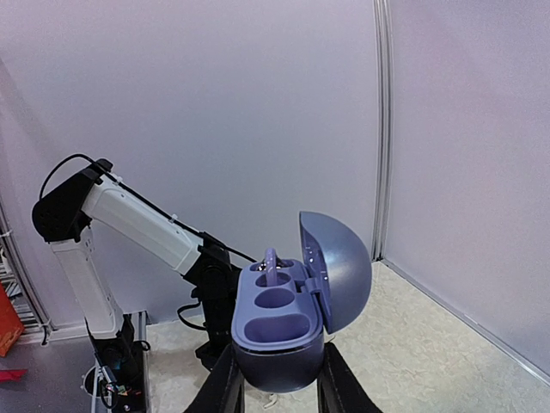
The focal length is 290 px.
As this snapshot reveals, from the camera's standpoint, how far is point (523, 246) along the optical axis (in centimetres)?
44.5

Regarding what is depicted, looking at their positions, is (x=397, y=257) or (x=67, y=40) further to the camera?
(x=397, y=257)

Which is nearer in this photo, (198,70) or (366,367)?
(366,367)

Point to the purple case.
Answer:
(278,332)

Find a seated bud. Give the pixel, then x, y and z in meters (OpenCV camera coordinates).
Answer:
(271, 262), at (-0.002, 0.021, 0.108)

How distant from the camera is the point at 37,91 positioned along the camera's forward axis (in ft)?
1.46

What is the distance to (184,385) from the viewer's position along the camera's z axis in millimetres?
481

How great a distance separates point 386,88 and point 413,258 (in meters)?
0.49

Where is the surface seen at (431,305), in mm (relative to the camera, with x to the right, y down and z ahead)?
(397, 254, 647)

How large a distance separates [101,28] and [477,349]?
3.457 ft

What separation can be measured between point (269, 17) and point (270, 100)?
202 mm

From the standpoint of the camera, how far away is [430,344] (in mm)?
530

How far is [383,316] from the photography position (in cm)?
64.1

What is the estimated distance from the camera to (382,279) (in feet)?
2.56

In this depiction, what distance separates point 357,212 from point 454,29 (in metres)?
0.57

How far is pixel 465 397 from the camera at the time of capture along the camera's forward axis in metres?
0.39

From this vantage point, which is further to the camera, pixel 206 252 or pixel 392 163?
pixel 392 163

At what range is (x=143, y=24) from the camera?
49.1cm

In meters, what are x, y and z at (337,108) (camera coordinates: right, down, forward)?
(0.158, -0.250, 0.721)
